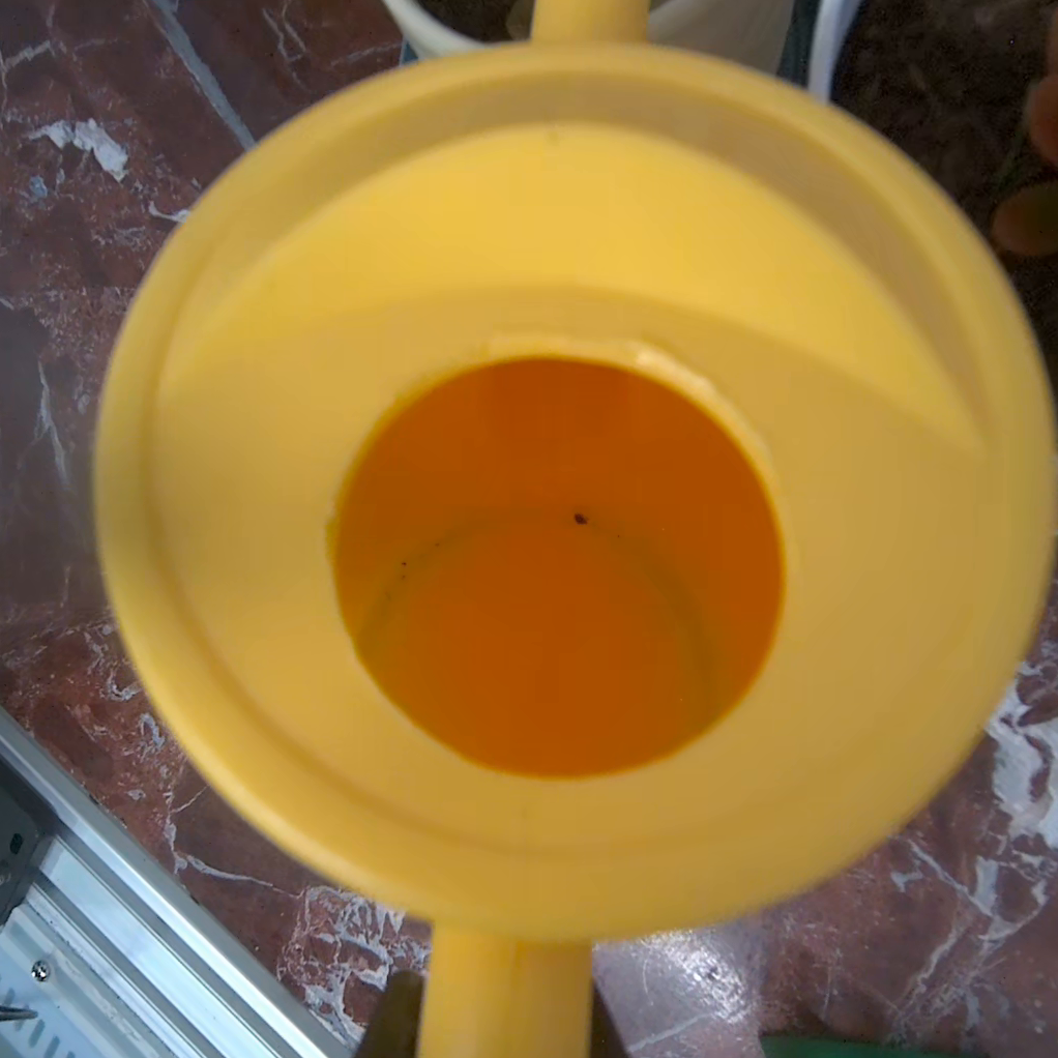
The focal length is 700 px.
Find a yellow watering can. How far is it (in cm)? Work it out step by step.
Pixel: (582, 287)
Edge pixels: (268, 834), (882, 140)
Span in the image = sqrt((882 - 268)^2 + (834 - 140)^2) = 927 px
True span: about 8.8 cm
Distance from the camera = focal length * true span / span in the image = 700 * 8.8 / 927 = 6.6 cm
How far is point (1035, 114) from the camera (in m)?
0.12
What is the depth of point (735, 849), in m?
0.06
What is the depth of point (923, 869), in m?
0.23
